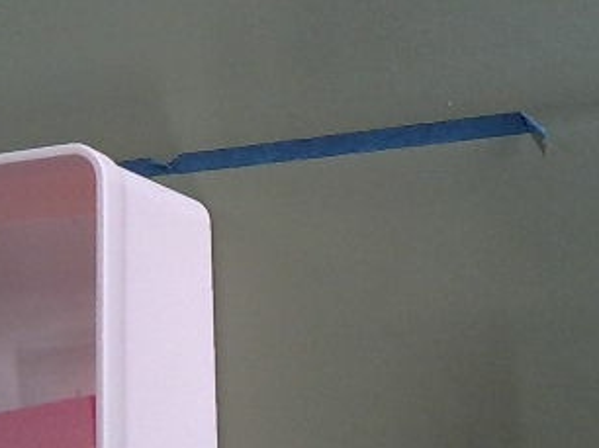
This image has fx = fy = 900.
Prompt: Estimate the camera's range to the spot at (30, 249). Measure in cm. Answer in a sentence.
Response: The z-distance from the camera to the spot at (30, 249) is 46.8 cm.

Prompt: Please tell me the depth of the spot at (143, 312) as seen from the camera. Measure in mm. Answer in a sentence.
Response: In camera coordinates, the spot at (143, 312) has a depth of 360 mm.

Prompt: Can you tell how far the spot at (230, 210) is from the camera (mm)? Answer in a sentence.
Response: The spot at (230, 210) lies at roughly 433 mm from the camera.

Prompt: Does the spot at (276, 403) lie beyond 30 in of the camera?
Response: No

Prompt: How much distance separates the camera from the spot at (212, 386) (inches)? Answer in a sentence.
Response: Seen from the camera, the spot at (212, 386) lies at a depth of 16.5 in.

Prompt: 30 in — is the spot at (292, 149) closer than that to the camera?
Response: Yes

